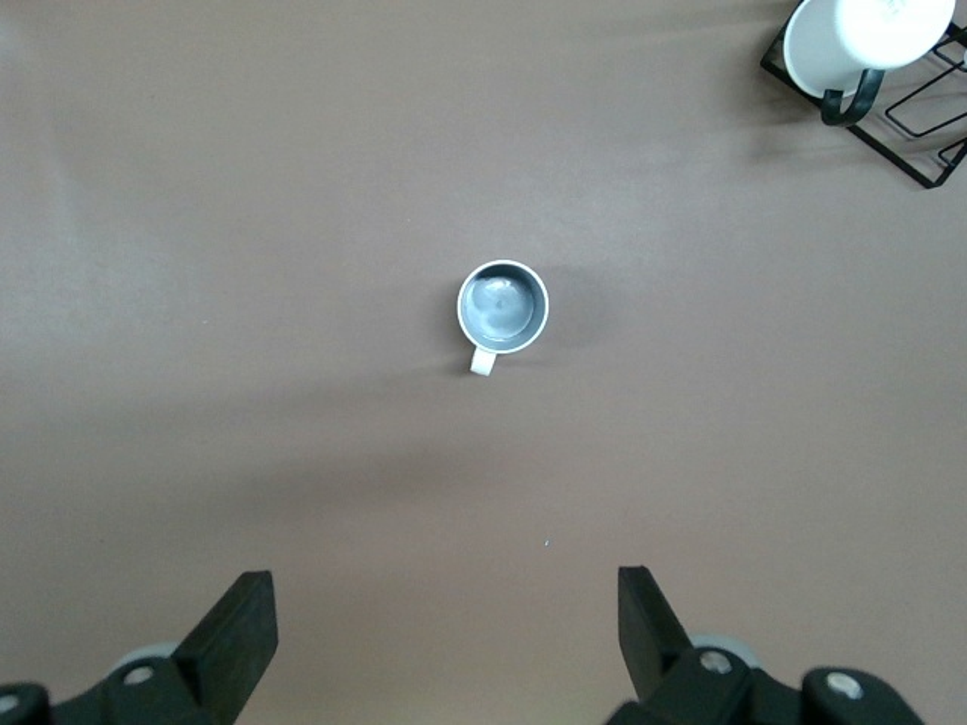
What's the camera's distance to the mug at (840,44)? (Unit: centimeters) Just the number. -> 45.4
To pick up the cup at (502,301), how wide is it across? (Unit: centimeters) Just the number. -> 9.1
